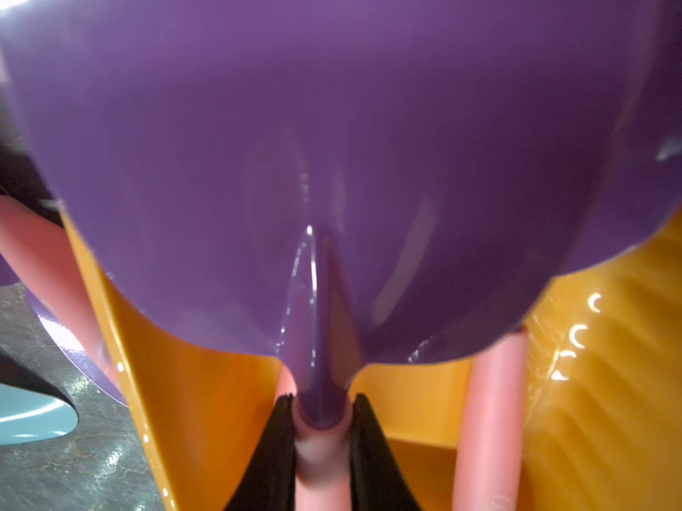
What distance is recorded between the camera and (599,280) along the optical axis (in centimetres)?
11.2

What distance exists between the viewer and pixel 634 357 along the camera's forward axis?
0.346ft

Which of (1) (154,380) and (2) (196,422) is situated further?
(2) (196,422)

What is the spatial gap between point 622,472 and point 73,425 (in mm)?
321

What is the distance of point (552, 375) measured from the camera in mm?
133

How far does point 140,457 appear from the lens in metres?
0.214

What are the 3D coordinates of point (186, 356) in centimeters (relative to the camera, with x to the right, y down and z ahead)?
(-5.2, 3.2, 9.4)

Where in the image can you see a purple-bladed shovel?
(315, 155)

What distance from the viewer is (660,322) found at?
0.098m

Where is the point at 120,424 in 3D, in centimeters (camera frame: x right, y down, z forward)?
(-16.1, 11.5, 20.0)

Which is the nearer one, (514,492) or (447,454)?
(514,492)

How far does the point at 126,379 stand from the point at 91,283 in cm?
2.8

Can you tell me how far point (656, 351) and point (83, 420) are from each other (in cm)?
32.5

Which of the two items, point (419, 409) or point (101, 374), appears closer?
point (419, 409)

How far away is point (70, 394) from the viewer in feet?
0.641

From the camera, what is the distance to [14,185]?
0.132 m

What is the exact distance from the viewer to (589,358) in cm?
12.1

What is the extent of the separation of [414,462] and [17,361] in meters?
0.273
